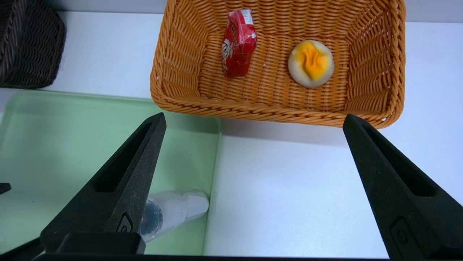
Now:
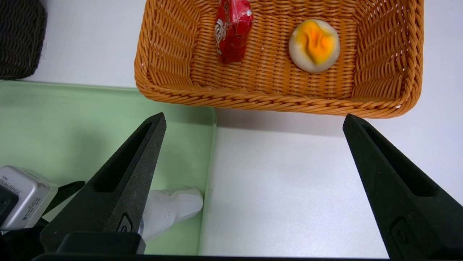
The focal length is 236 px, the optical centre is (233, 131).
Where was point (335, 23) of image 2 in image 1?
[330, 43]
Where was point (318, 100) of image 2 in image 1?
[314, 113]
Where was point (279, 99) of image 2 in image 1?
[279, 111]
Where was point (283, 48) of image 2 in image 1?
[283, 64]
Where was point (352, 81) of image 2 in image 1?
[345, 95]
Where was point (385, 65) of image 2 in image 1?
[373, 82]
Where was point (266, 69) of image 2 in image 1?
[267, 83]
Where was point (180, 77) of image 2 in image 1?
[189, 90]
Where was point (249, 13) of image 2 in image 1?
[253, 36]
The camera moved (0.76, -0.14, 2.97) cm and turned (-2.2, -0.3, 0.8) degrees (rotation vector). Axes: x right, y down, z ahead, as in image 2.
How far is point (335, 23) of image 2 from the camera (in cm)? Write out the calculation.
Same point in image 1: (330, 43)
Lens distortion: small
With the camera's turn undone = (330, 43) rotated by (2.2, 0.3, -0.8) degrees = (332, 31)
Disparity in y = 31 - 23 = 8 px, too small to triangulate
Depth by eye: about 31.8 cm
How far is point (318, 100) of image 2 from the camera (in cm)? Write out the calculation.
Same point in image 1: (314, 113)
Lens distortion: small
With the camera's turn undone = (314, 113) rotated by (2.2, 0.3, -0.8) degrees = (315, 103)
Disparity in x = 315 - 318 = -3 px, too small to triangulate
Depth by eye: about 22.8 cm
